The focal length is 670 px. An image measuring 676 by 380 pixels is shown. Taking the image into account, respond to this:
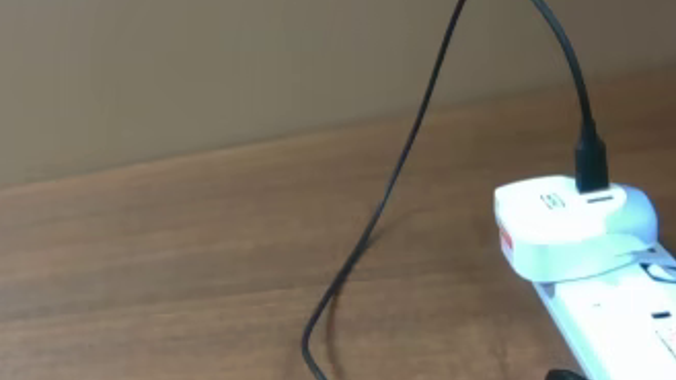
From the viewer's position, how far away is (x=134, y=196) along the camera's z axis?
0.576 m

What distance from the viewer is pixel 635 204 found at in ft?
1.148

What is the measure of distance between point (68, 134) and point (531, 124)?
418mm

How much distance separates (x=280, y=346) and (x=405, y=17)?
12.89 inches

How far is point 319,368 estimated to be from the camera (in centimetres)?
36.2

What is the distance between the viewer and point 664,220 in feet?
1.415

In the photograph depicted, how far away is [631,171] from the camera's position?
0.483 metres

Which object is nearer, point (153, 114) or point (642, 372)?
point (642, 372)

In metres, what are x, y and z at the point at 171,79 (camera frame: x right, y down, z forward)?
(-0.155, -0.103, 0.601)

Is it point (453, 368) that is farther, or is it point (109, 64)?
point (109, 64)

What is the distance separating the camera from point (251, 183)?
1.835 ft

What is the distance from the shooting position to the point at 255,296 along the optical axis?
425 mm

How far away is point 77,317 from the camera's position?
0.433 meters

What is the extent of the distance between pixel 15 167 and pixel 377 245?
1.312 ft

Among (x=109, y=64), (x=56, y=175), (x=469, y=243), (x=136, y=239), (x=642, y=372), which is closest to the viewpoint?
(x=642, y=372)

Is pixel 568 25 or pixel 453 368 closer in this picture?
pixel 453 368

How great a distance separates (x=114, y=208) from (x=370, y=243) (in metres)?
0.241

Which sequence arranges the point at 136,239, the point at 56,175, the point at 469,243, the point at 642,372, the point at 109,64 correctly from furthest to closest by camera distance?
1. the point at 56,175
2. the point at 109,64
3. the point at 136,239
4. the point at 469,243
5. the point at 642,372

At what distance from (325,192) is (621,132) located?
0.721 feet

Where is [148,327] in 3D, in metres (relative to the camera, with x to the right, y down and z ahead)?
(-0.120, 0.088, 0.413)

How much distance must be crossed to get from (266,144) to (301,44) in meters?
0.098

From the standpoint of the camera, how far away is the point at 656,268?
355mm

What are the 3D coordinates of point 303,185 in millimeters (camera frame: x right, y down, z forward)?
(-30, -4, 540)
